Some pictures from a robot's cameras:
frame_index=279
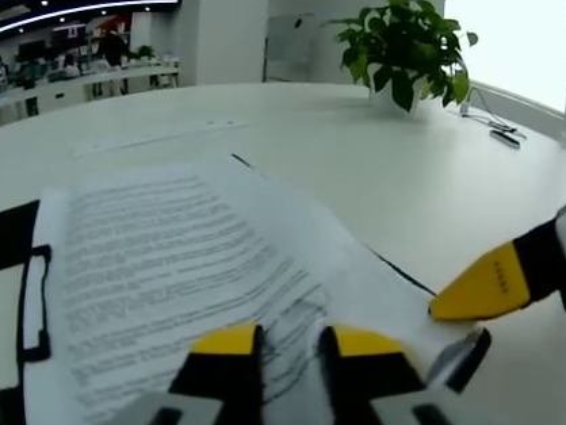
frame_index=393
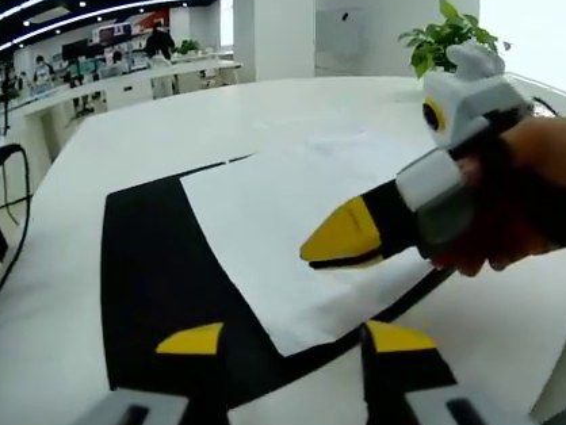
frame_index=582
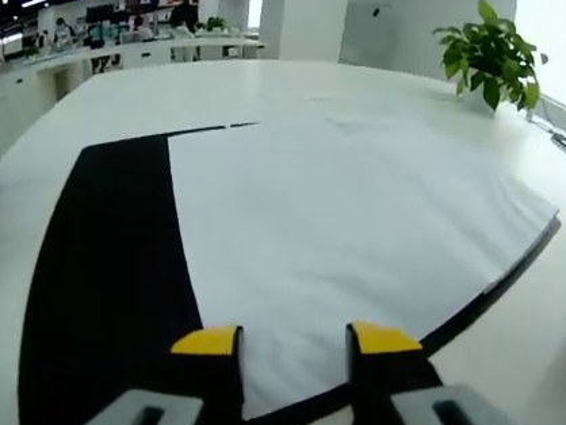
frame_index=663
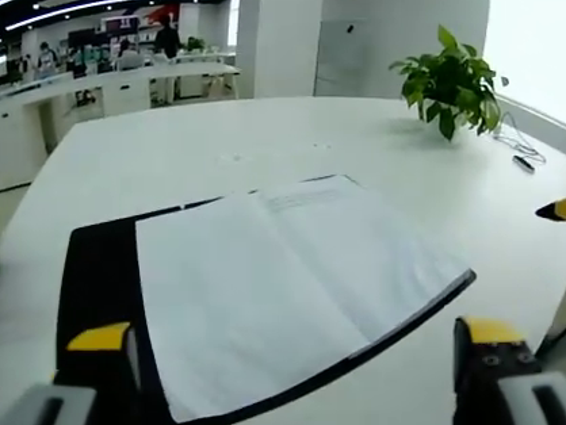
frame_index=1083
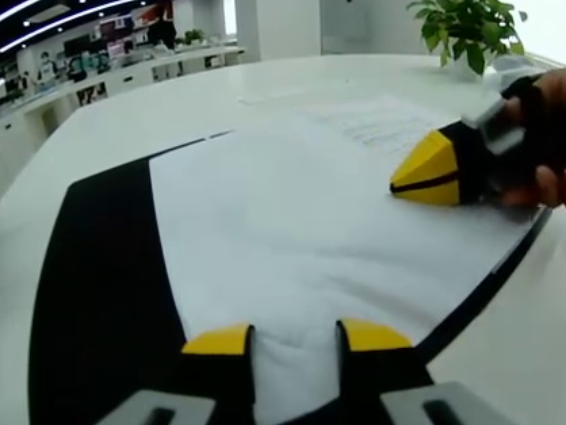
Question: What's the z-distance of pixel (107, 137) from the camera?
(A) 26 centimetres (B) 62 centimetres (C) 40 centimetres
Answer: (C) 40 centimetres

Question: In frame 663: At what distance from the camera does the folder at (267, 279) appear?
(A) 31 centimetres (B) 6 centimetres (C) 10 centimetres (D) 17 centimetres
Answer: (A) 31 centimetres

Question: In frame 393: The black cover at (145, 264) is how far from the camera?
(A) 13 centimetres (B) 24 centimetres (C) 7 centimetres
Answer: (B) 24 centimetres

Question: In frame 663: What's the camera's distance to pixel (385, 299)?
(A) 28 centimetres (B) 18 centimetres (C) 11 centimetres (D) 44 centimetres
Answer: (A) 28 centimetres

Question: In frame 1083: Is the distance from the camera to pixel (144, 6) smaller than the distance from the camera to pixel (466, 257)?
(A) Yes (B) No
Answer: (B) No

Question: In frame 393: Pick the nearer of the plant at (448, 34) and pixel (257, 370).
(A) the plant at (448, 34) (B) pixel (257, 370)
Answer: (B) pixel (257, 370)

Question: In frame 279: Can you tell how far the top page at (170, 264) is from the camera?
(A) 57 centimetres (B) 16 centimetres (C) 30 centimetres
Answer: (B) 16 centimetres

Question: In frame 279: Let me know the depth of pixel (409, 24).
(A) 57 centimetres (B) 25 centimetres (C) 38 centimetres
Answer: (A) 57 centimetres

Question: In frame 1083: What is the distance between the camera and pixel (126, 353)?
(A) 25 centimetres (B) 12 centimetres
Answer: (B) 12 centimetres

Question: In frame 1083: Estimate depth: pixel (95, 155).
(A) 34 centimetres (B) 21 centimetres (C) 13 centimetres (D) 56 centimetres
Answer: (A) 34 centimetres

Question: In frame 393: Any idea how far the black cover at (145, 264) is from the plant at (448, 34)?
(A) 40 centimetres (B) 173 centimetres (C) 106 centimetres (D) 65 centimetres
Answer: (C) 106 centimetres

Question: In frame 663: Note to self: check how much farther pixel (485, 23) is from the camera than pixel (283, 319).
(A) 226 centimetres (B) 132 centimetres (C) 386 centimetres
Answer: (B) 132 centimetres

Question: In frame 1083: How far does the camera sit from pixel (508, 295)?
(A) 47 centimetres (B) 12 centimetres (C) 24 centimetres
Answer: (B) 12 centimetres

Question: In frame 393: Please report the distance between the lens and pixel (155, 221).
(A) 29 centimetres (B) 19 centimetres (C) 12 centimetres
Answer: (A) 29 centimetres

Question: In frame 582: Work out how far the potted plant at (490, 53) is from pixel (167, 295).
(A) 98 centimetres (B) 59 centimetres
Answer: (A) 98 centimetres

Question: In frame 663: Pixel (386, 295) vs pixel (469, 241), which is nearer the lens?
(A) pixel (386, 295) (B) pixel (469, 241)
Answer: (A) pixel (386, 295)

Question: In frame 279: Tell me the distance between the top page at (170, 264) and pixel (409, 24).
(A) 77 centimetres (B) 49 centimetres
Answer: (A) 77 centimetres

